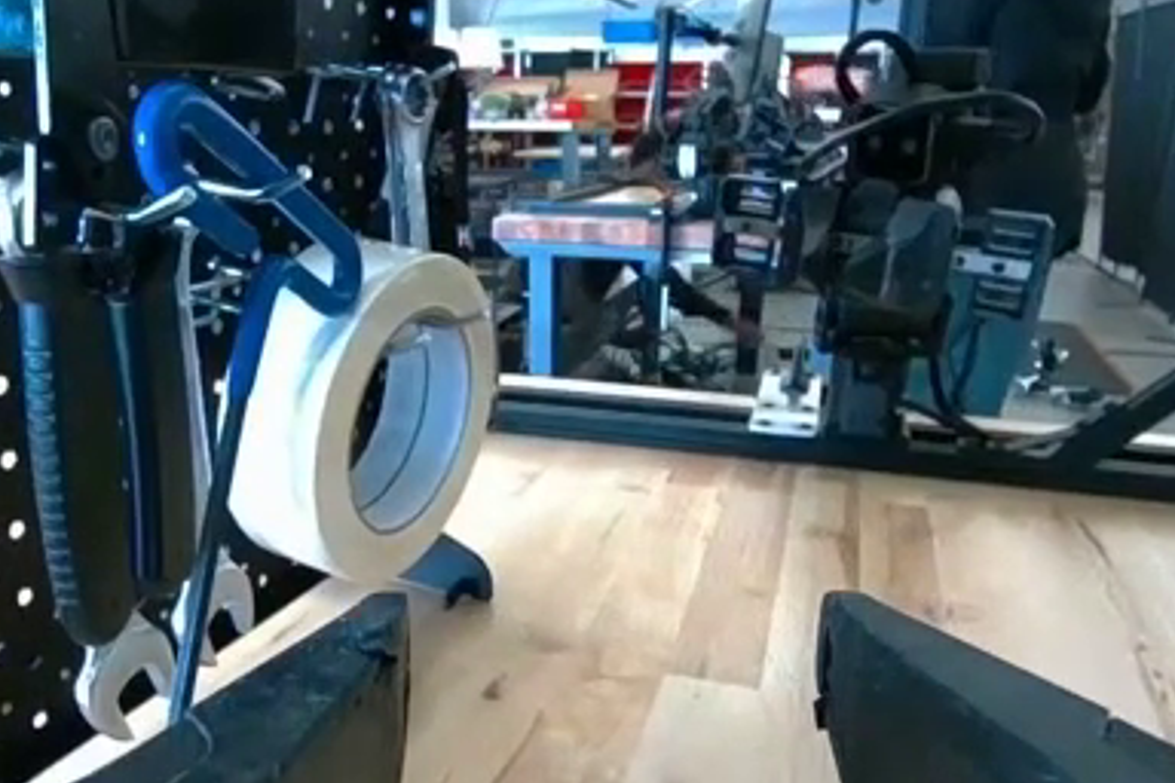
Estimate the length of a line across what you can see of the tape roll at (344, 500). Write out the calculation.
True size ≈ 10.7 cm
Opposite edges: (328, 571), (409, 248)
Apparent size = √((409 − 328)² + (571 − 248)²) = 333 px
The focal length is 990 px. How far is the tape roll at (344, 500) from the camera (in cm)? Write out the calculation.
Depth = focal length × true size ÷ apparent size = 990 × 10.7 ÷ 333 = 31.8 cm
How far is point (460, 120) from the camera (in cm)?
44.3
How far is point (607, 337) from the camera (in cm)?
258.6
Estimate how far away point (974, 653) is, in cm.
9.0
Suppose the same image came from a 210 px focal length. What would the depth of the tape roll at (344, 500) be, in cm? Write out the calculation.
Depth = focal length × true size ÷ apparent size = 210 × 10.7 ÷ 333 = 6.7 cm
